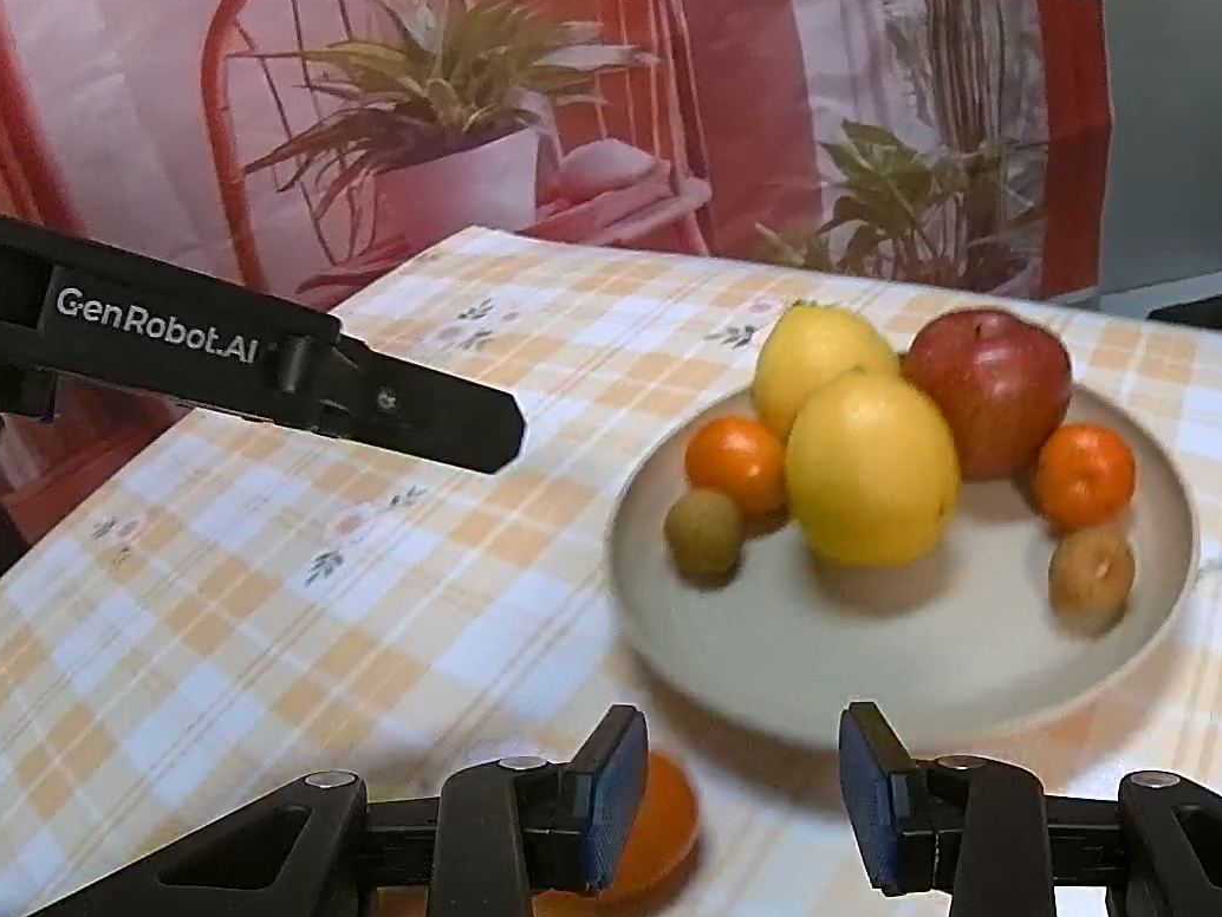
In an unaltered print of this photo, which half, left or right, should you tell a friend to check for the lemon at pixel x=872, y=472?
Right.
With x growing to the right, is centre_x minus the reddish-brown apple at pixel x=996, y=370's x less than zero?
Yes.
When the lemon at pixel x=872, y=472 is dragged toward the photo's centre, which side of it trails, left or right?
Right.
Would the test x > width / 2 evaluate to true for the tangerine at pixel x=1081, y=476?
Yes.
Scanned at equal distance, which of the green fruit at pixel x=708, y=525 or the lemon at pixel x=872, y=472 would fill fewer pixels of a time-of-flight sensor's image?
The green fruit.
